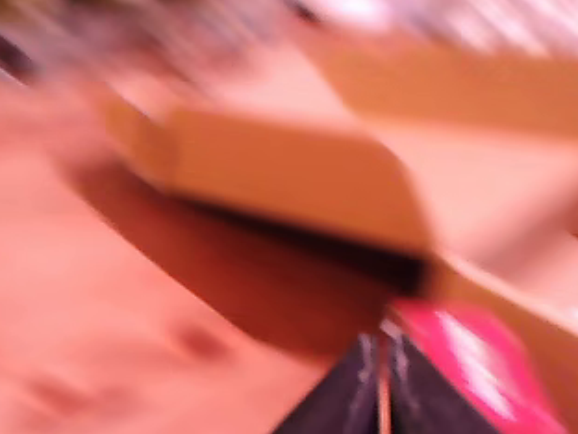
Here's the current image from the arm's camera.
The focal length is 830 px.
point-to-point distance the red carton near <501, 386>–the cardboard box near <288, 162>	16.0 centimeters
distance camera to the cardboard box near <288, 162>	40.9 centimeters
pixel <565, 232> depth value	49.2 centimeters
